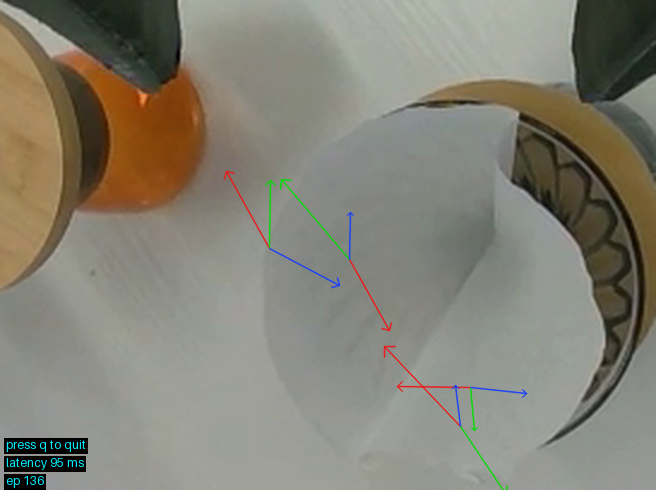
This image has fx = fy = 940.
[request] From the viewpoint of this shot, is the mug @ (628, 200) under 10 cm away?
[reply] No.
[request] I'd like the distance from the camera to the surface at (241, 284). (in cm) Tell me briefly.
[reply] Estimated at 49.1 cm.
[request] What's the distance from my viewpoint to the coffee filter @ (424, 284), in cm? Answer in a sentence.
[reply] It's 32.5 cm away.
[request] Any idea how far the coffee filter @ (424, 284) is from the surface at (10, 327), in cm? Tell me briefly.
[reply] Close to 31.0 cm.
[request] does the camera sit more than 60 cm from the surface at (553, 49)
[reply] No.
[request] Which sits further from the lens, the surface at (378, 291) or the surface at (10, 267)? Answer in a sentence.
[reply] The surface at (10, 267) is further.
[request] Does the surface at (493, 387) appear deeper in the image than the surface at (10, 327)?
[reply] No.
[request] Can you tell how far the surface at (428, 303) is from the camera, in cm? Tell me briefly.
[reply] Approximately 32.4 cm.
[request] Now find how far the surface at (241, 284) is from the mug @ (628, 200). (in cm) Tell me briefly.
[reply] Straight line: 25.8 cm.
